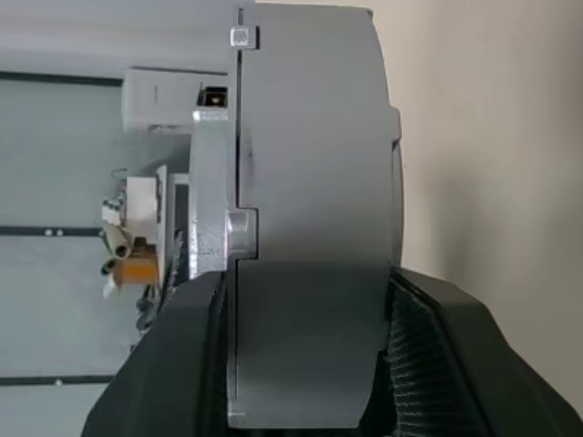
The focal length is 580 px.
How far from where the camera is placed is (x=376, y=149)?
94 millimetres

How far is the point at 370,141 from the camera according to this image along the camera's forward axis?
0.094 metres

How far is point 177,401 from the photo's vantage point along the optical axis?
0.062m

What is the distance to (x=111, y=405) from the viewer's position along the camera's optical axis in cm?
6.3

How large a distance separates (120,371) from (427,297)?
1.64 inches

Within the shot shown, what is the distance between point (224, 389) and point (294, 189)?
0.033 m

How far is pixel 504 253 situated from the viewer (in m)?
0.216

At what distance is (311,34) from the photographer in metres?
0.104

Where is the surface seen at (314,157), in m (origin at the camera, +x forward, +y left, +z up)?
(0.092, -0.004, 0.010)

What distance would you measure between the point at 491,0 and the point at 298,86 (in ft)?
0.527

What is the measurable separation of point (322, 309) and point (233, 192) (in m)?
0.023

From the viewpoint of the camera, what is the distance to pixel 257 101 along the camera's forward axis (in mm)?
95

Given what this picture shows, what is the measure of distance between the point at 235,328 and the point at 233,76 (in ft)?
0.139

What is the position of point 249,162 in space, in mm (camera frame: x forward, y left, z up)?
(90, 7, 9)

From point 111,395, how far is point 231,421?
0.137ft

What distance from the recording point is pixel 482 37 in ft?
0.755

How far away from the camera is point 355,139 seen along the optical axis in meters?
0.094

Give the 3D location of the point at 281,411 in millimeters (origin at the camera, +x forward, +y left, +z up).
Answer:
(101, 2, -34)
